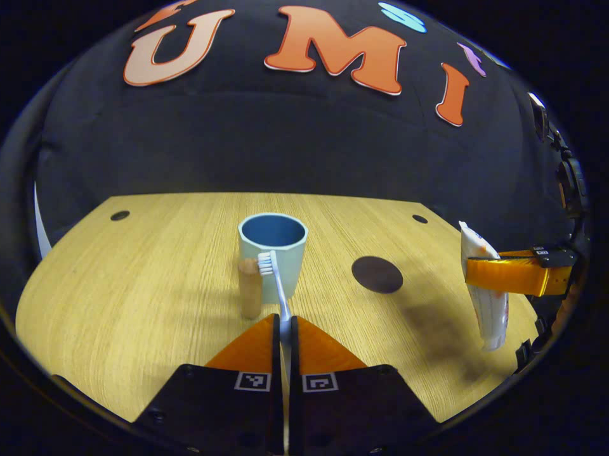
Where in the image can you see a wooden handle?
(250, 288)

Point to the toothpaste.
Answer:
[492,318]

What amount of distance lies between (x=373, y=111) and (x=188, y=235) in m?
0.573

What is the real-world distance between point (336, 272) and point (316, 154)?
0.350 meters

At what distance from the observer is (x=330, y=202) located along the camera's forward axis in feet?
1.901

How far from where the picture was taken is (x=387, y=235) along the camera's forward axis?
485mm

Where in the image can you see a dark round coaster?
(377, 274)

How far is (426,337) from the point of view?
0.785 ft

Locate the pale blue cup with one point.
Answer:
(292,266)

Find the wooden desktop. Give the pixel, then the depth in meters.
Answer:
[146,297], 0.229 meters

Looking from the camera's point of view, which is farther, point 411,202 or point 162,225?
point 411,202

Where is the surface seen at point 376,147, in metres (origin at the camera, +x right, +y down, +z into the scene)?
(0.211, -0.259, 0.514)

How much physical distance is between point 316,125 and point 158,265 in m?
0.506

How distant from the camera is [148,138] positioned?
1.207ft

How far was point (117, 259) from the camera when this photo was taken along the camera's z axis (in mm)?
271

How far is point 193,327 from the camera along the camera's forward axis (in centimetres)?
21.1

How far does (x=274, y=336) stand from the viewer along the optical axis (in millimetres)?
106

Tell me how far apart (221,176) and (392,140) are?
1.648ft

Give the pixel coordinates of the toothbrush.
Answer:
[284, 308]

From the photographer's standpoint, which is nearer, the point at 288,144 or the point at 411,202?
the point at 288,144

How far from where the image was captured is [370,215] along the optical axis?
0.549m

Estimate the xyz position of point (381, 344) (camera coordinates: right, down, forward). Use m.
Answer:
(0.117, 0.188, 0.232)
